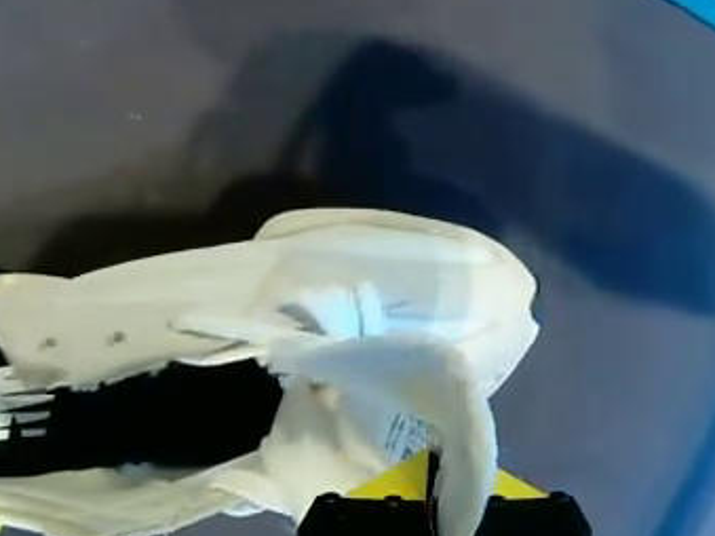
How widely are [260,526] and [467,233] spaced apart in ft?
0.591

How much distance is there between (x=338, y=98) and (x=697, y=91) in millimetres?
303

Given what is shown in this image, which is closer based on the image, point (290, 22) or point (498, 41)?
point (290, 22)

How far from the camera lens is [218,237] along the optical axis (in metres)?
0.195

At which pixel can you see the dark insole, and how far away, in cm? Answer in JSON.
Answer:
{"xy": [146, 414], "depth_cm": 18.7}

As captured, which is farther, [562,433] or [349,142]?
[562,433]

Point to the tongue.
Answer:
(458, 414)

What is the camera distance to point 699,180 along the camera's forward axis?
0.894 feet

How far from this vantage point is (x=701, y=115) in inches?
10.75

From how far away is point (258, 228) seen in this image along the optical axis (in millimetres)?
199

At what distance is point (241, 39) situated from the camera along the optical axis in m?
0.192

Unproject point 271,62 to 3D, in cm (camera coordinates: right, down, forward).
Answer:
(-4.5, -9.8, 19.6)

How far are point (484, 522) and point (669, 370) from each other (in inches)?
11.41

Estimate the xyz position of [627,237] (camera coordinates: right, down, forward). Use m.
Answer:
(0.176, -0.022, 0.253)

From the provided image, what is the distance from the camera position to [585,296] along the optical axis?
0.245m

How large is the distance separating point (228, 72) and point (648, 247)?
11.08 inches

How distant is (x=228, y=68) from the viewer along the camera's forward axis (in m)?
0.191

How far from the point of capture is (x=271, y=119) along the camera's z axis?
0.649 ft

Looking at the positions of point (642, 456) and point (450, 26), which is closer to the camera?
point (450, 26)
